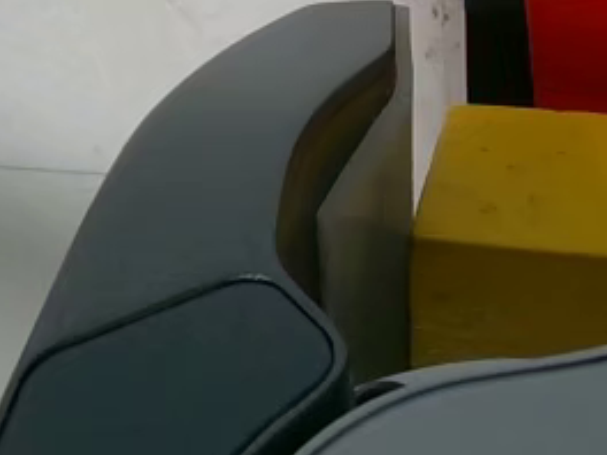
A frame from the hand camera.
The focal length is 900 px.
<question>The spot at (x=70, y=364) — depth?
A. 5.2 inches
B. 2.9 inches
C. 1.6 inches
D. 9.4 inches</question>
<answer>B</answer>
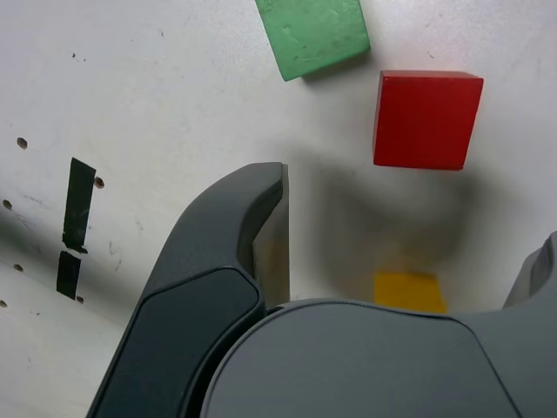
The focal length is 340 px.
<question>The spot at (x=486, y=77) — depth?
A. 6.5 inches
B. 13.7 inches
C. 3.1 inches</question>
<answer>A</answer>
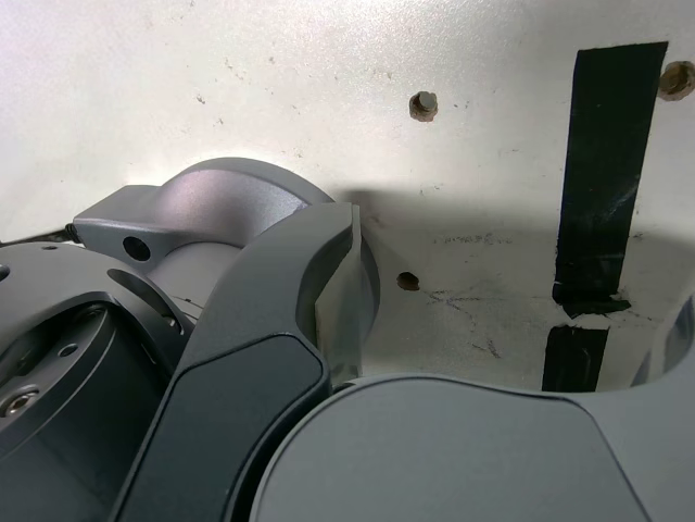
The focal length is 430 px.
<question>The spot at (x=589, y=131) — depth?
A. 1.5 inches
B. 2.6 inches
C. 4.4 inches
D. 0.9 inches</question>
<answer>C</answer>
